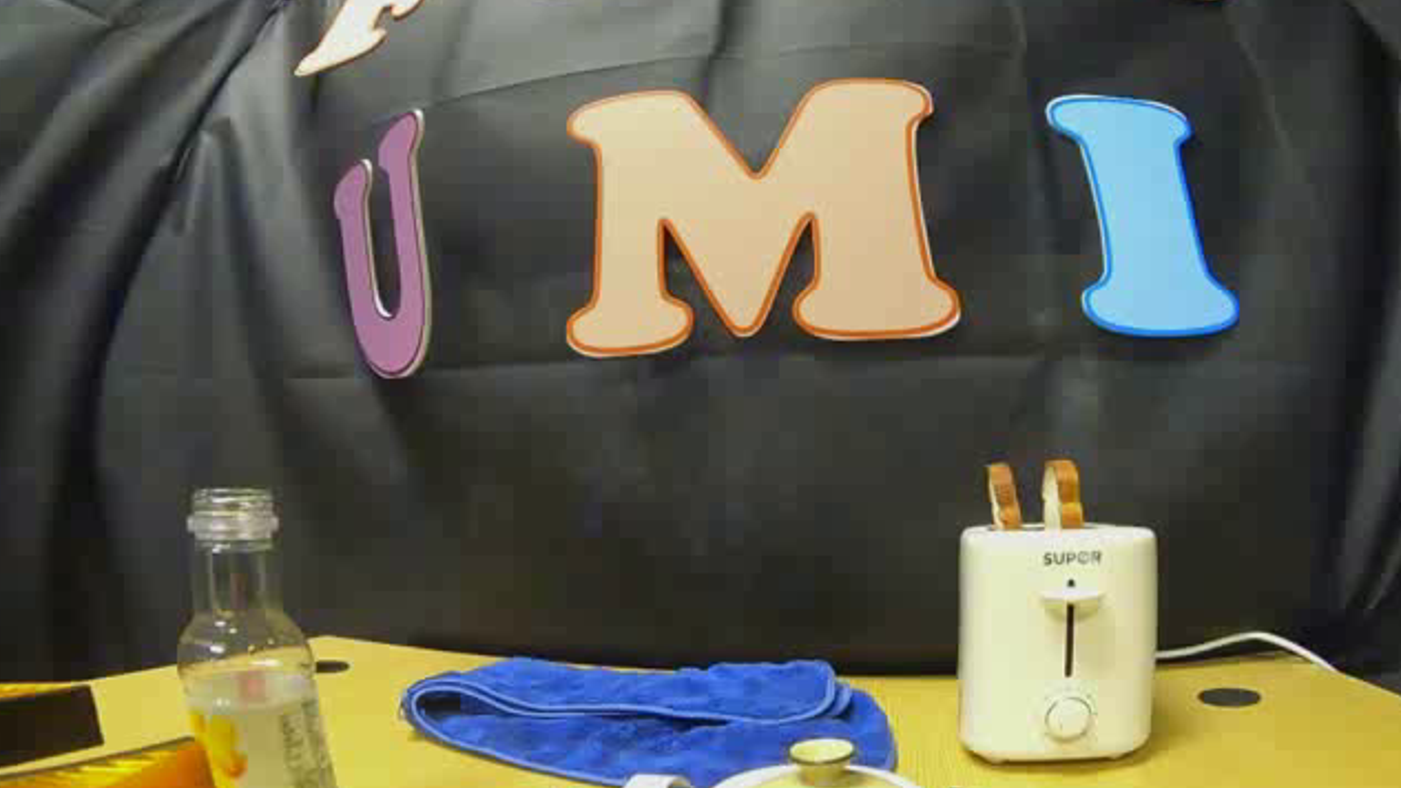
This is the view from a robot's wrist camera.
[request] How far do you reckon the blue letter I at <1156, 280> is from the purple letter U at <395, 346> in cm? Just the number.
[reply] 80.9
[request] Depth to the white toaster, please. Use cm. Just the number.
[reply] 42.3
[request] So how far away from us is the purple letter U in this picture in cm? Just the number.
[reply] 67.8
